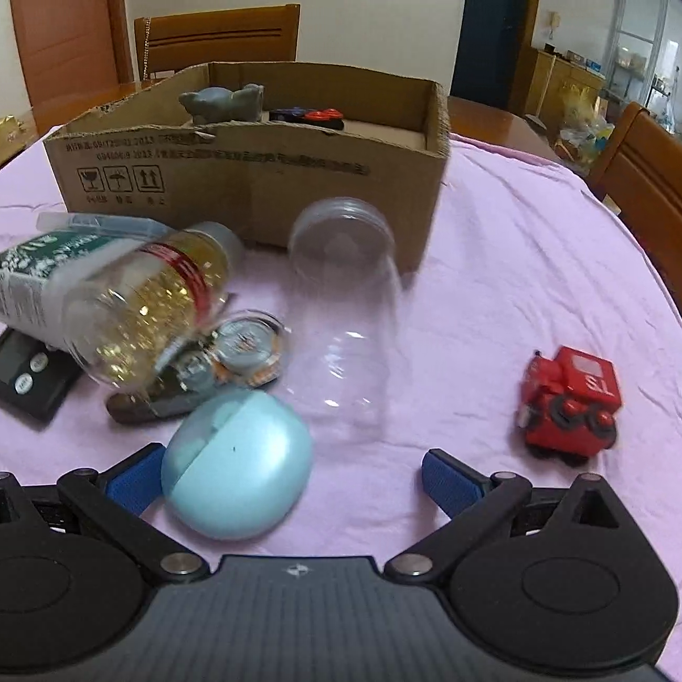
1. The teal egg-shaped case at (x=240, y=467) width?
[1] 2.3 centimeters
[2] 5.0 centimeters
[2] 5.0 centimeters
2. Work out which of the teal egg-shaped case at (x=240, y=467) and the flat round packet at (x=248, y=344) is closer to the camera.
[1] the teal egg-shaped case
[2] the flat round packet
[1] the teal egg-shaped case
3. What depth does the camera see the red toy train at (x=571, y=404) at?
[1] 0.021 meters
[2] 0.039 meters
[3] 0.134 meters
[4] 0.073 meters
[3] 0.134 meters
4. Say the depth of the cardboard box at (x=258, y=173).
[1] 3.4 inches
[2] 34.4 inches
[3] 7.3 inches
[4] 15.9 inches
[3] 7.3 inches
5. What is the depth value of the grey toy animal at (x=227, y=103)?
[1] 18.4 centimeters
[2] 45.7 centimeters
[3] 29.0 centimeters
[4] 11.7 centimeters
[3] 29.0 centimeters
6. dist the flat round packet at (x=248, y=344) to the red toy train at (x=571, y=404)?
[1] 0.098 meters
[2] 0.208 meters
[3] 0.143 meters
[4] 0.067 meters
[3] 0.143 meters
